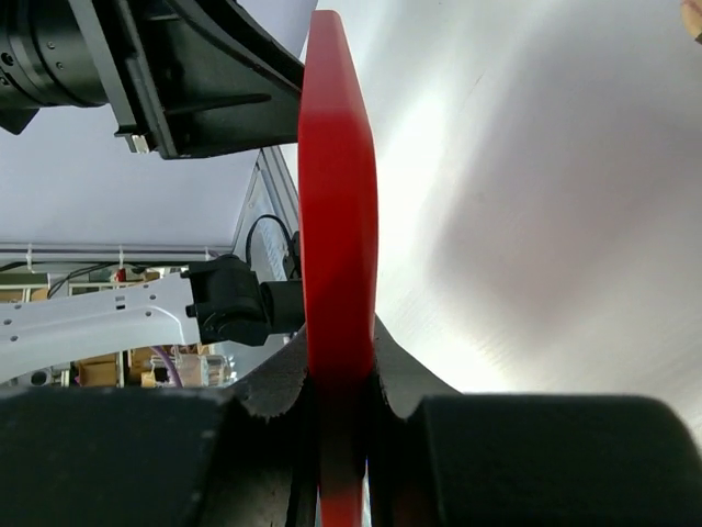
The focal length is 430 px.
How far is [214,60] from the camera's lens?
0.651 ft

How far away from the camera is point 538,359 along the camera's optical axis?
266 millimetres

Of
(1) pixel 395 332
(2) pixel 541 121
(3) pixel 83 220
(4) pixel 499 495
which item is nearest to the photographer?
(4) pixel 499 495

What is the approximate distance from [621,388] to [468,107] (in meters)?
0.209

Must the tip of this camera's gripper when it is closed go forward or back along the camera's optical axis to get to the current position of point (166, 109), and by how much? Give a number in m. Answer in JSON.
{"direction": "forward", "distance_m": 0.053}

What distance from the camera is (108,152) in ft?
2.037

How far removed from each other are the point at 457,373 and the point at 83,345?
341 millimetres

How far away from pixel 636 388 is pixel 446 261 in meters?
0.152

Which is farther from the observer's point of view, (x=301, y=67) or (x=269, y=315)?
(x=269, y=315)

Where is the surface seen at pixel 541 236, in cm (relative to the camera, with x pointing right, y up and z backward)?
(11.6, 1.6, -26.4)

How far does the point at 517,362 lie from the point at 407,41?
0.929 ft

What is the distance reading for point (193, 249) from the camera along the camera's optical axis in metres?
0.817

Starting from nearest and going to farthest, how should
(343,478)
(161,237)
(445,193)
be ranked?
(343,478)
(445,193)
(161,237)

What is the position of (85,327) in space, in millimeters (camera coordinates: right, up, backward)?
(-247, -60, -392)

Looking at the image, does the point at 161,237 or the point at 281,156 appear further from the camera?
the point at 161,237

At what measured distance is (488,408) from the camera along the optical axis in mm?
33

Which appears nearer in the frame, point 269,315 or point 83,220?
point 269,315

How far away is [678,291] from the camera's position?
0.200 metres

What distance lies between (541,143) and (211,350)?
2.511 feet

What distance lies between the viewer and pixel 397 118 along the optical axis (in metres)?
0.388

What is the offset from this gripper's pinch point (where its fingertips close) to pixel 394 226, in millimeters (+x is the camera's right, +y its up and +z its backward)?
(41, 51, -245)

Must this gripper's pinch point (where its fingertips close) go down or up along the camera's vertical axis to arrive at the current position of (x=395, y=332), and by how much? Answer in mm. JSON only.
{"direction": "down", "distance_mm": 45}

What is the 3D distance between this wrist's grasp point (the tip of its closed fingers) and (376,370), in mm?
62

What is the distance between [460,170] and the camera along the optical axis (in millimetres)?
322

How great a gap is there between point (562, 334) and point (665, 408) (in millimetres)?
241

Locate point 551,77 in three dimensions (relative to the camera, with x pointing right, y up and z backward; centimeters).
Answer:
(12.0, 11.2, -25.6)

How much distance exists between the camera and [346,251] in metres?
0.072
